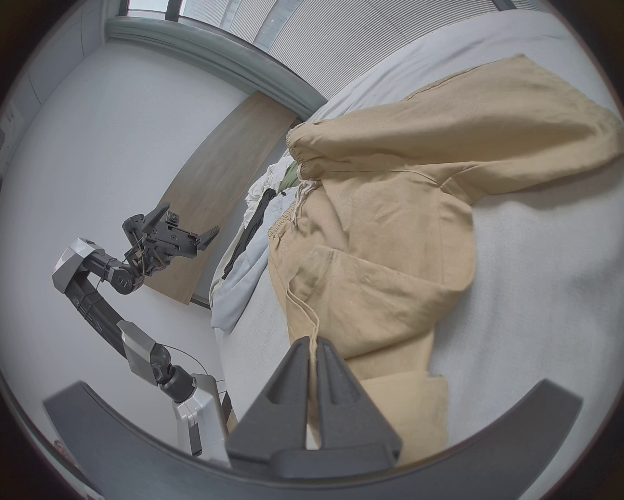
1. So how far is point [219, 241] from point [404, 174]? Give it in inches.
Around 37.9 inches.
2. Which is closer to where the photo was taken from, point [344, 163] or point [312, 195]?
I'd say point [344, 163].
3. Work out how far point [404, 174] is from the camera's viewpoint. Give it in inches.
4.6 inches, roughly.
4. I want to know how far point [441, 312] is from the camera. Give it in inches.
About 2.6 inches.
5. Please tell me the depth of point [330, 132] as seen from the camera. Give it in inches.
7.2 inches from the camera.
